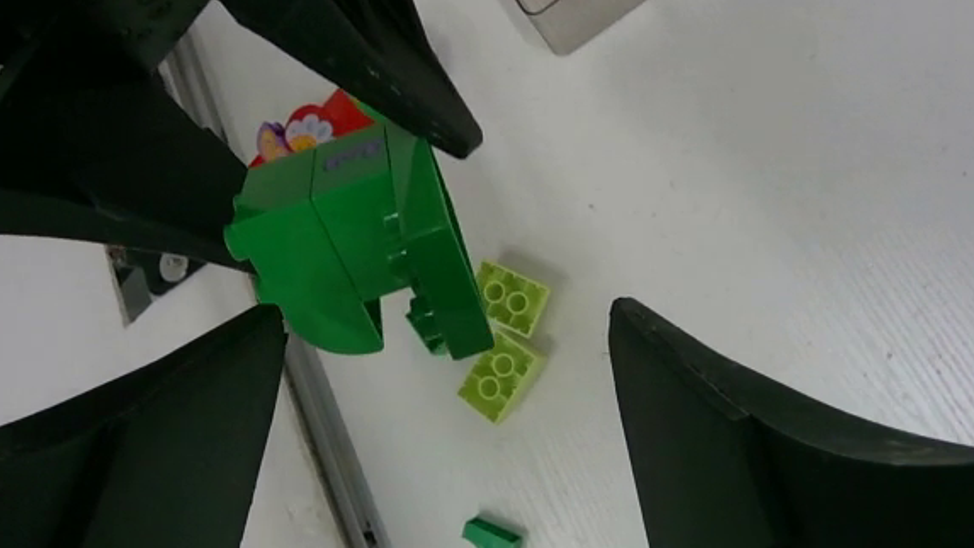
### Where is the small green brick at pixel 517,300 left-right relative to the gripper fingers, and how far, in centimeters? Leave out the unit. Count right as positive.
3.5

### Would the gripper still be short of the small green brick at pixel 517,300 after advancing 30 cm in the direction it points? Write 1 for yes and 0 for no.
0

